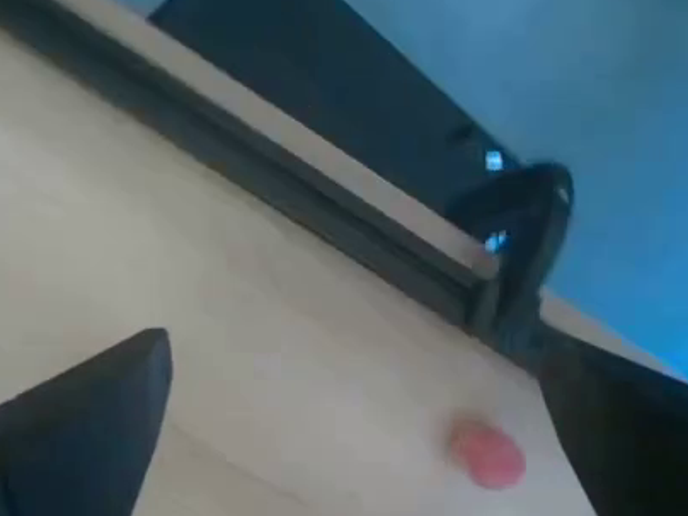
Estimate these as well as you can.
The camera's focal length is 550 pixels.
Query: I need the approach-axis distance from the fingertips to the black frame rail at column 276, row 167.
A: 123 millimetres B: 254 millimetres C: 522 millimetres D: 60 millimetres
Result: A
Query: am i left of the black frame rail at column 276, row 167
A: No B: Yes
Result: A
Query: gripper cam: up or down to line up with the black frame rail at column 276, row 167?
A: down B: up
Result: B
